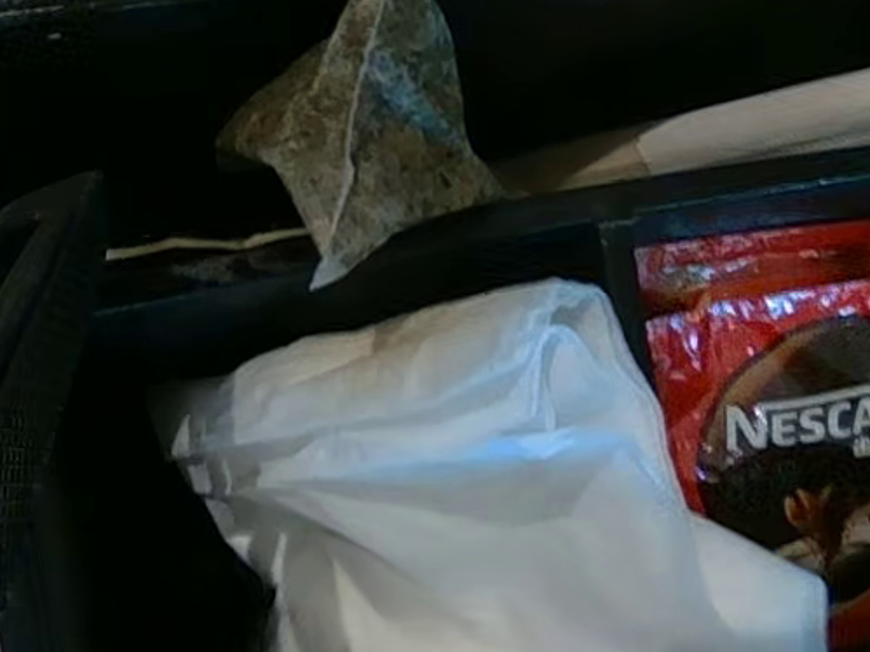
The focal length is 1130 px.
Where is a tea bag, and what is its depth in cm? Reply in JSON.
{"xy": [354, 126], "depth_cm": 12.9}
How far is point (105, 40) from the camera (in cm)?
14.1
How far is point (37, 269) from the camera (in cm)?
9.9
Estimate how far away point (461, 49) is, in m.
0.164
